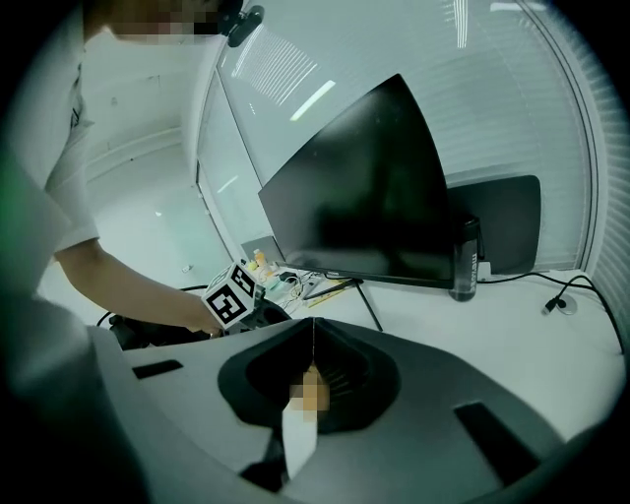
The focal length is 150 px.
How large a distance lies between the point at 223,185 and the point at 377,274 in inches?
58.24

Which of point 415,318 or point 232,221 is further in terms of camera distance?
point 232,221

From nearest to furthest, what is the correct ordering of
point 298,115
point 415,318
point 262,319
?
point 262,319
point 415,318
point 298,115

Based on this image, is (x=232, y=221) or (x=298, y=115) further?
(x=232, y=221)

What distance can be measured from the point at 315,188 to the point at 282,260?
69.9 centimetres

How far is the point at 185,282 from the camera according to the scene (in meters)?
2.04

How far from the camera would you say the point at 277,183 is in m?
0.46

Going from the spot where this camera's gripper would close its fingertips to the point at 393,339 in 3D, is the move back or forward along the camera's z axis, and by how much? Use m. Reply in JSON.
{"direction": "back", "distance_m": 0.042}

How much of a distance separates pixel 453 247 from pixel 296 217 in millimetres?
404

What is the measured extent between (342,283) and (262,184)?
69.5 centimetres

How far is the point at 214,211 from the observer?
6.680 feet

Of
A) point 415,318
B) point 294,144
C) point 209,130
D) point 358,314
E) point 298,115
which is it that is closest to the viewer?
point 415,318

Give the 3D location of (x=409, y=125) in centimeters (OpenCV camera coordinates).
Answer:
(13.7, -18.2, 15.9)

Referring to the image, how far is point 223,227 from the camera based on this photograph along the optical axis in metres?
1.99

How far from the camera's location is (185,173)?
204.6 cm

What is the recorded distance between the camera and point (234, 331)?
215 mm

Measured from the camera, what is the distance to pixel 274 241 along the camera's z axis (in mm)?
932

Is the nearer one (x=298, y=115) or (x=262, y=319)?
(x=262, y=319)

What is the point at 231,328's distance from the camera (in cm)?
21.3

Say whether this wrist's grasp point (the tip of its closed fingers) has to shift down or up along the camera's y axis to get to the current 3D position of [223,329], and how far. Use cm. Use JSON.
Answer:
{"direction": "down", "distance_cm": 8.7}

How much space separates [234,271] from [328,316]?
32.3 cm

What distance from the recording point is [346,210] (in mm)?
317

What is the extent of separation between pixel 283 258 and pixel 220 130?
1.09 metres

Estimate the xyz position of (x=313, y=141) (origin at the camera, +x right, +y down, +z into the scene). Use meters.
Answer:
(-0.005, -0.238, 0.284)

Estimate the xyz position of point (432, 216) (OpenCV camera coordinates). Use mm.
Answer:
(187, -54, 200)

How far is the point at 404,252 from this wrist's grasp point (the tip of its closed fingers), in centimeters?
24.0

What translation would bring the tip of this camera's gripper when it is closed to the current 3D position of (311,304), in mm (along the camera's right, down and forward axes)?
(-9, 149, 419)
